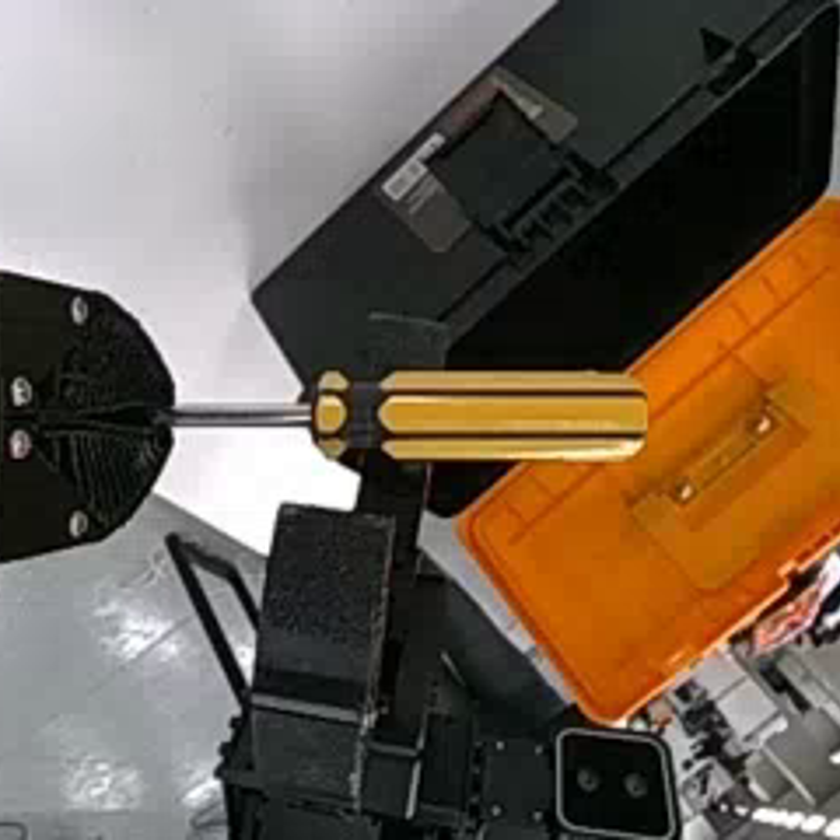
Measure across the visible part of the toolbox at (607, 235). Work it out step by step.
Real size ≈ 21.2 cm
Opposite edges: (470, 89), (683, 316)
Apparent size = √((683 - 470)² + (316 - 89)²) = 311 px
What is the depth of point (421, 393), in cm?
17.4
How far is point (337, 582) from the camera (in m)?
0.170
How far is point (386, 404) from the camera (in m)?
0.173
